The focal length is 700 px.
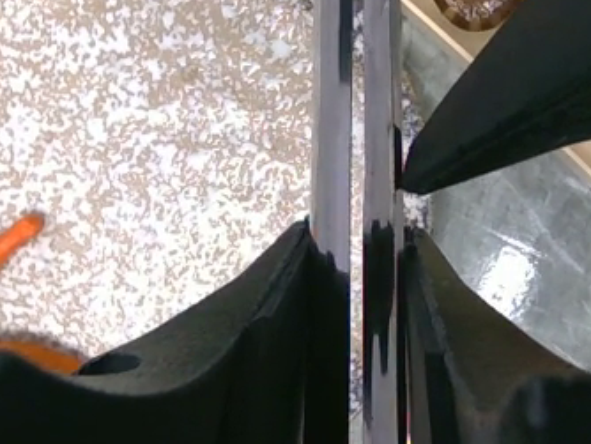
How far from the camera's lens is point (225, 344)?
0.087 m

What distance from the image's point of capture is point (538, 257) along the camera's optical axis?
317 mm

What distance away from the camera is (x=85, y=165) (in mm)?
331

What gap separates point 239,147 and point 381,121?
204 mm

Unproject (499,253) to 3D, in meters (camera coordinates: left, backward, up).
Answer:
(-0.096, -0.320, -0.015)

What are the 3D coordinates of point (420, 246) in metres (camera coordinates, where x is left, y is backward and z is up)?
(-0.023, -0.129, -0.005)

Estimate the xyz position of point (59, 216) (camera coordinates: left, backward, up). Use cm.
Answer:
(10.8, -33.7, 0.3)

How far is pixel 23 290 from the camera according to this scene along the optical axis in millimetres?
344

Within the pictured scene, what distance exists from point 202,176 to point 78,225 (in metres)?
0.062

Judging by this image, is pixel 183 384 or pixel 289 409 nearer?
pixel 183 384

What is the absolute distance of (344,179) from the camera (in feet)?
0.385

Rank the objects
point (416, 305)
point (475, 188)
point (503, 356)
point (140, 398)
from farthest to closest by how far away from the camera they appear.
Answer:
point (475, 188) → point (416, 305) → point (503, 356) → point (140, 398)

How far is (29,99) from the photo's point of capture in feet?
1.084

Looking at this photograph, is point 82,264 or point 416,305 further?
point 82,264

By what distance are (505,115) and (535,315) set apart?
25.1 centimetres

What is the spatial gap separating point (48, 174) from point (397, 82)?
0.247m

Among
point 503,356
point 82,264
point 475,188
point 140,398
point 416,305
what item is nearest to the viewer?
point 140,398

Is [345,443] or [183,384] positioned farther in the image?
[345,443]

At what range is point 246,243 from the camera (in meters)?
0.327

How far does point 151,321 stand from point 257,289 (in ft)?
0.785

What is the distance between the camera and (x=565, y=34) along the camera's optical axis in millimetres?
87

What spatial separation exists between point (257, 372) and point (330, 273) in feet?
0.101

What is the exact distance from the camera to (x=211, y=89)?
0.319 metres
